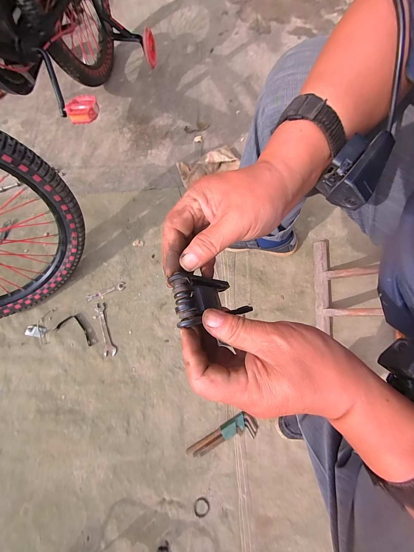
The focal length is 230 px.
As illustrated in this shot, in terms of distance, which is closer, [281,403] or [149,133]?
[281,403]

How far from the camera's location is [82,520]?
52.1cm

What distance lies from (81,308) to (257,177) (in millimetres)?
644

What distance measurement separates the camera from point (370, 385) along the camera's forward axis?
16.6 centimetres

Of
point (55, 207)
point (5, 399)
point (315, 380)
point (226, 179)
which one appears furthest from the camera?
point (5, 399)

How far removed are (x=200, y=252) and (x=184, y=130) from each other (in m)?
0.820

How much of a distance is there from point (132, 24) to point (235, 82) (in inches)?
21.60

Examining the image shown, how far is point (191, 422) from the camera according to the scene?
592 millimetres

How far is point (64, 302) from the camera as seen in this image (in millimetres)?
669

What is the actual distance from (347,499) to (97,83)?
1231 millimetres

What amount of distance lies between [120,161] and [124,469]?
2.972ft

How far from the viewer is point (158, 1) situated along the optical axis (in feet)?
3.436

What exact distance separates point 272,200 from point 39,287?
2.220ft

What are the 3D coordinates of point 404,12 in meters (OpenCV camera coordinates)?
(0.159, -0.212, 0.187)

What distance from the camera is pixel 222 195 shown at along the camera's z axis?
19.4 cm

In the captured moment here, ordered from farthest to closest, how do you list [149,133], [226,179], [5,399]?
1. [149,133]
2. [5,399]
3. [226,179]

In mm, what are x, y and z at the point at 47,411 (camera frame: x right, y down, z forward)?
(-399, 340, 583)

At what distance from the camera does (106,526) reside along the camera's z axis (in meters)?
0.519

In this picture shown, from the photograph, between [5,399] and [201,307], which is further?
[5,399]

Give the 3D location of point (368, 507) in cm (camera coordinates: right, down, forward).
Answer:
(15.9, 22.8, 22.9)

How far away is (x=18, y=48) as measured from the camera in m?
0.550

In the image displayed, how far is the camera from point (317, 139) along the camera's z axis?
0.203 m

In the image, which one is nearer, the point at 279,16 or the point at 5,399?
the point at 5,399
